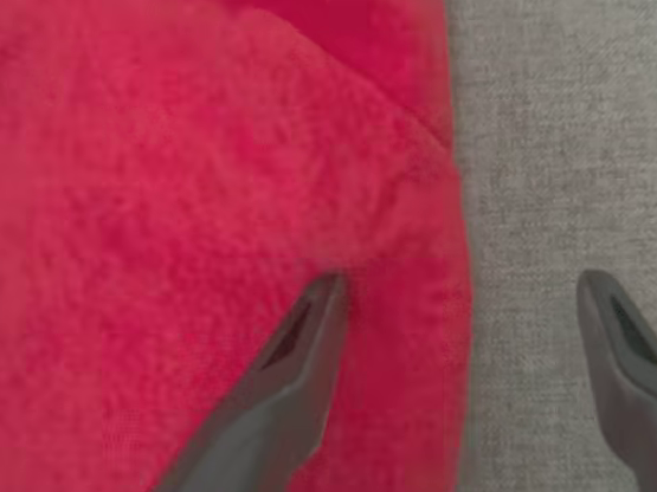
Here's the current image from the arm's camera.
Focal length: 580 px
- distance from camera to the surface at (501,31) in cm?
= 12
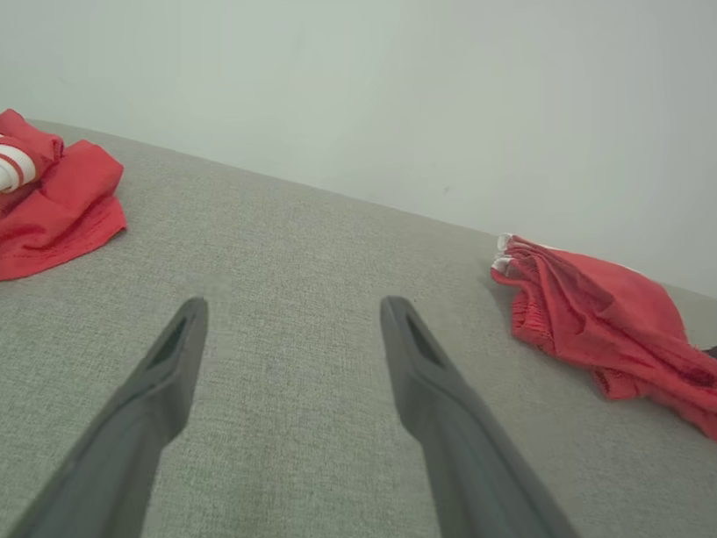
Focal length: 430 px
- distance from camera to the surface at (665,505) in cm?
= 25
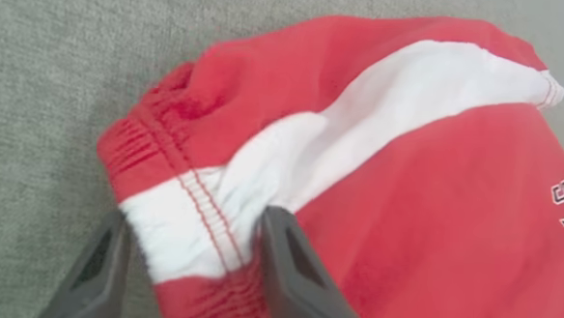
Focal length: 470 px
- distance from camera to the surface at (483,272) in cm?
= 19
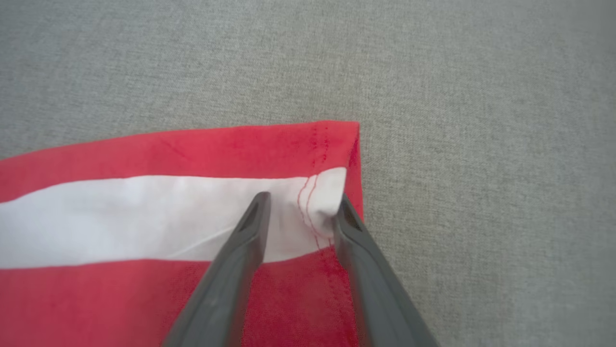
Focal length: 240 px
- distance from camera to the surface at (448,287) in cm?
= 10
